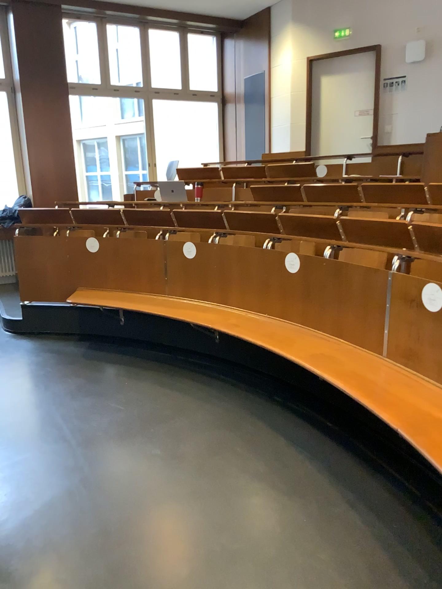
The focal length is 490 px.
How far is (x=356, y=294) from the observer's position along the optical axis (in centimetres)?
290

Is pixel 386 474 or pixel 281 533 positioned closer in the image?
pixel 281 533

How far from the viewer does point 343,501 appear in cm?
229

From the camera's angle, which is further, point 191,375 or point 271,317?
point 191,375

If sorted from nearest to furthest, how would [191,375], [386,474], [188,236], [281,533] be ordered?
[281,533] → [386,474] → [191,375] → [188,236]

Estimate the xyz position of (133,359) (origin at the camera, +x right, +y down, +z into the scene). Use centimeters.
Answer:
(-74, 60, 417)

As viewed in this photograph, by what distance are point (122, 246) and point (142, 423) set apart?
1.90 meters

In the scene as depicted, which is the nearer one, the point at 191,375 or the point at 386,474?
the point at 386,474

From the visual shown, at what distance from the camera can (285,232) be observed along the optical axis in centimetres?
356

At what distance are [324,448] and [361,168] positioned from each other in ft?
10.2

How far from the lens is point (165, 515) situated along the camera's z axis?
2.24m

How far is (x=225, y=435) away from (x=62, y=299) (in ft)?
8.62

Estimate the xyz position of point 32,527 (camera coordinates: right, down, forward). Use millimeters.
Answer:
(-839, 1068, 2189)

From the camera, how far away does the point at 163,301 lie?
408 cm

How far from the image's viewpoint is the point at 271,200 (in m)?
4.56

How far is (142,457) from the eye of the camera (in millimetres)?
2693

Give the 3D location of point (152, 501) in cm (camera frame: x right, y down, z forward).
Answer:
(-32, 102, 233)

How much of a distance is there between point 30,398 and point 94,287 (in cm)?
143

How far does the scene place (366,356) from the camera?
109 inches

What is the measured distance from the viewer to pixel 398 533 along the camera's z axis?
2.08 metres

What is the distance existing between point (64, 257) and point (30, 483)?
2603 mm

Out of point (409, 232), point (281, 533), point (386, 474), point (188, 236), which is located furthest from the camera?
point (188, 236)

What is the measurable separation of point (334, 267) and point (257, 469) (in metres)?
1.28
